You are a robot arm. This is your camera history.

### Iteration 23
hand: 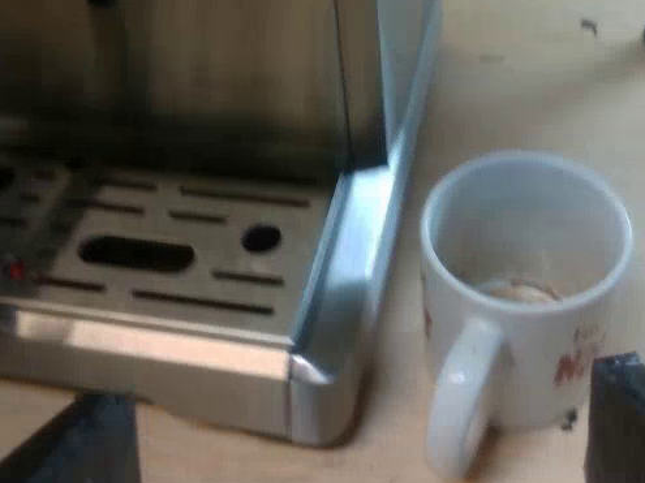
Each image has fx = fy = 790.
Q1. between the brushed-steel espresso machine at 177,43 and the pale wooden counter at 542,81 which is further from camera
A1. the pale wooden counter

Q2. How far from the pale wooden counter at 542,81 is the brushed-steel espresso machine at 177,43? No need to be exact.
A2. approx. 10 inches


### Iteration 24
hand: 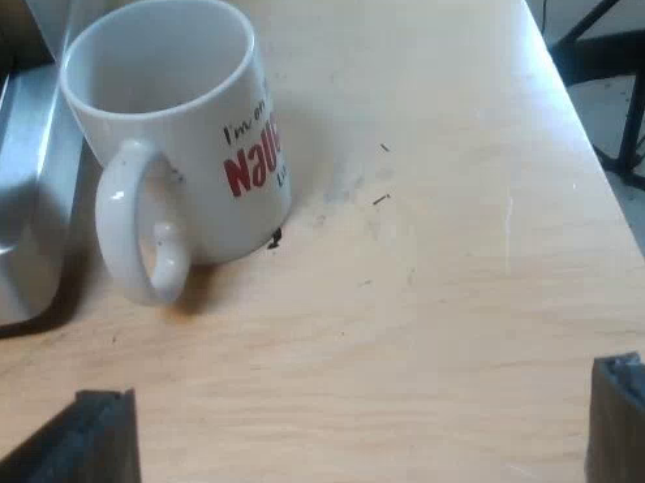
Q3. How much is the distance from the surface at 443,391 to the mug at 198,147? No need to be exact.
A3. approx. 5 inches

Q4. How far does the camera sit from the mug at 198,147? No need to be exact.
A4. approx. 13 inches

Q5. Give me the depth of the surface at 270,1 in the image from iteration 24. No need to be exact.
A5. approx. 20 inches

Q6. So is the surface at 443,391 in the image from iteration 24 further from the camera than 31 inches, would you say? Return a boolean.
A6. false

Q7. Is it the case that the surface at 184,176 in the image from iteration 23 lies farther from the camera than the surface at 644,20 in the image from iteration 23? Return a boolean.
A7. false

